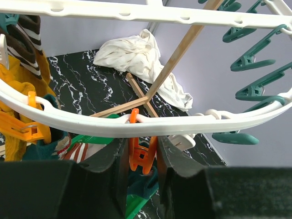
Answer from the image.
<question>How close are the fingertips to the leg at (x=178, y=57), distance-wise, in cm?</question>
<answer>38.4 centimeters.</answer>
<question>distance from camera to the orange peg at (x=142, y=157), in cm?</question>
<answer>14.0 centimeters.</answer>
